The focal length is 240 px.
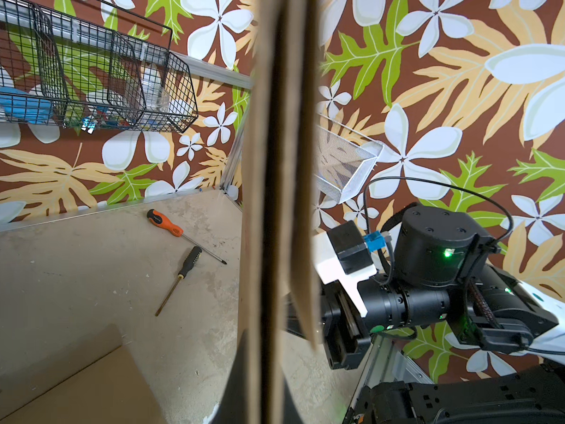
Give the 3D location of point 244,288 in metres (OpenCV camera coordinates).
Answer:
(-0.012, 0.022, 0.073)

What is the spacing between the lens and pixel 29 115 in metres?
0.300

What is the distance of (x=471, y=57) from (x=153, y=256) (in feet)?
2.645

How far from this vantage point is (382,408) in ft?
1.405

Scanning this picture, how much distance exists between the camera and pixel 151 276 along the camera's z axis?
52.1 cm

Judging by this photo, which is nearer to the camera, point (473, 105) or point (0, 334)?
point (0, 334)

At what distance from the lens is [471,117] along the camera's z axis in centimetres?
53.8

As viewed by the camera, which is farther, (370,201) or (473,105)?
(370,201)

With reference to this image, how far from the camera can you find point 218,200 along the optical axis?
866mm

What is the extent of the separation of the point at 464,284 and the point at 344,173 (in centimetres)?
49.0

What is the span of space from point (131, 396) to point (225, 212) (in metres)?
0.545

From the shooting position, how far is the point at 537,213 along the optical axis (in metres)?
0.519

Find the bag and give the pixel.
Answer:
[254, 184]

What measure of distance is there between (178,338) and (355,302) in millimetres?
385

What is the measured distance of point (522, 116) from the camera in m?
0.500

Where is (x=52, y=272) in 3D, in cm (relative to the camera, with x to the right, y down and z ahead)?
(-45.5, 11.2, 42.4)

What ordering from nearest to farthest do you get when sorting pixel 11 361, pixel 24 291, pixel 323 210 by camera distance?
pixel 11 361, pixel 24 291, pixel 323 210

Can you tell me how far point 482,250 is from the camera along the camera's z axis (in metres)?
0.238
